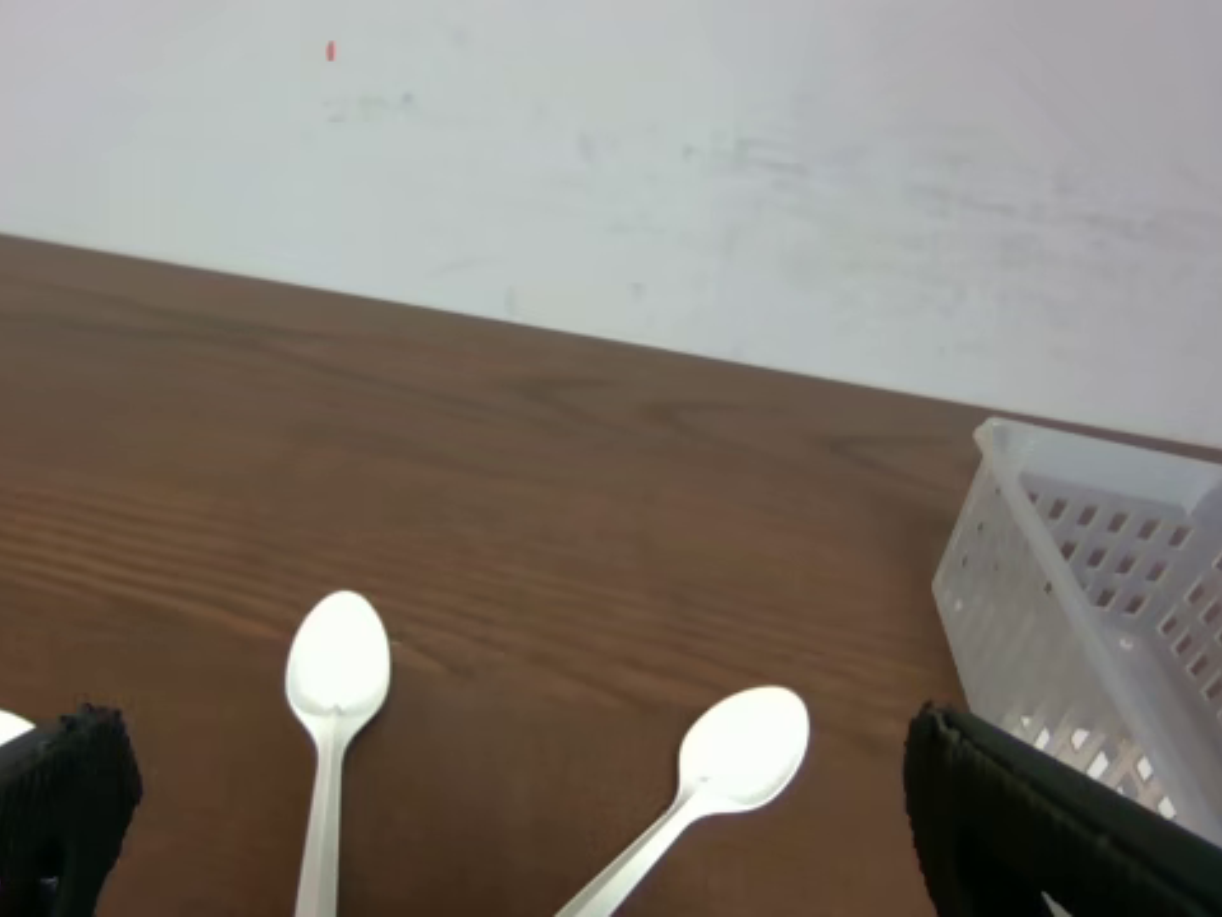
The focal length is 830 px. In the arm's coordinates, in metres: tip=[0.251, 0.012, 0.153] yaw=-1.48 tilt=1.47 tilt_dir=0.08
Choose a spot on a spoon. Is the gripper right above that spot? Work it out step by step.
Spoon: at (749, 734)
Going straight down, the gripper lands: below the picture
Error right in the picture: about 0.111 m
Error up in the picture: about 0.141 m
Picture right, in the arm's axes = (cos(yaw), sin(yaw)) = (cos(-1.48), sin(-1.48)) = (0.091, -0.996)
Picture up, in the arm's axes = (-sin(yaw), cos(yaw)) = (0.996, 0.091)
Move = error right * picture right + error up * picture up = 0.111 * (0.091, -0.996) + 0.141 * (0.996, 0.091) = (0.151, -0.098) m
Goal = tip + move = (0.251, 0.012) + (0.151, -0.098) = (0.402, -0.086) m
Length of the move = sqrt(0.151^2 + (-0.098)^2) = 0.180 m
Lined up (within 0.02 m)? 0.180 >= 0.02, so no
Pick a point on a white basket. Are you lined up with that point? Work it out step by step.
White basket: at (1129, 569)
Going straight down, the gripper lands: below the picture
Error right in the picture: about 0.310 m
Error up in the picture: about 0.237 m
Picture right, in the arm's axes = (cos(yaw), sin(yaw)) = (cos(-1.48), sin(-1.48)) = (0.091, -0.996)
Picture up, in the arm's axes = (-sin(yaw), cos(yaw)) = (0.996, 0.091)
Move = error right * picture right + error up * picture up = 0.310 * (0.091, -0.996) + 0.237 * (0.996, 0.091) = (0.264, -0.287) m
Goal = tip + move = (0.251, 0.012) + (0.264, -0.287) = (0.515, -0.275) m
Length of the move = sqrt(0.264^2 + (-0.287)^2) = 0.390 m
Lined up (within 0.02 m)? 0.390 >= 0.02, so no
